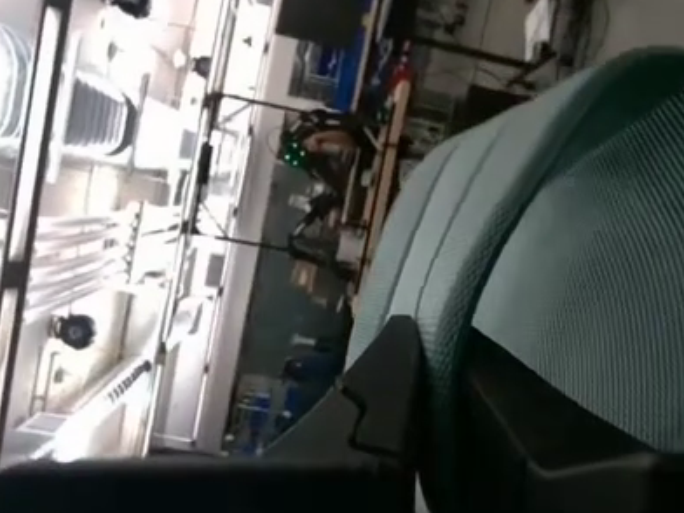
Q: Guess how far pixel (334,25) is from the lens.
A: Approximately 290.8 centimetres.
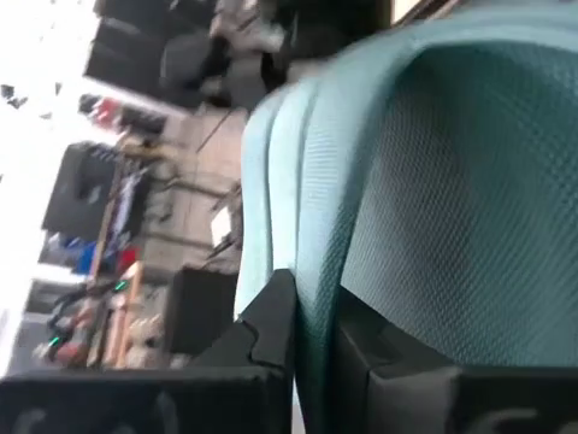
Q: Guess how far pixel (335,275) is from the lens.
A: Approximately 9.0 centimetres.
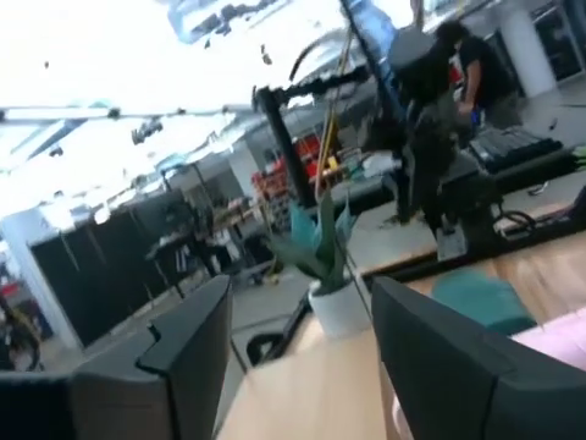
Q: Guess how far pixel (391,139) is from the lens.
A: Approximately 52.6 centimetres.
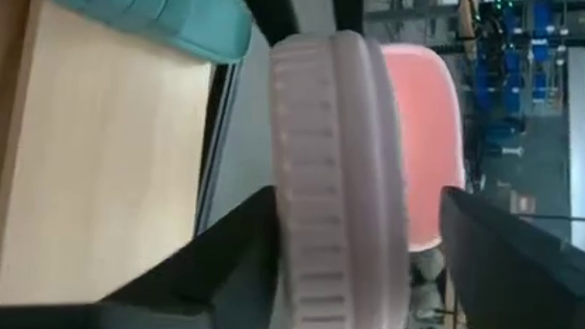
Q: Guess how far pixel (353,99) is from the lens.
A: Approximately 9.0 centimetres.
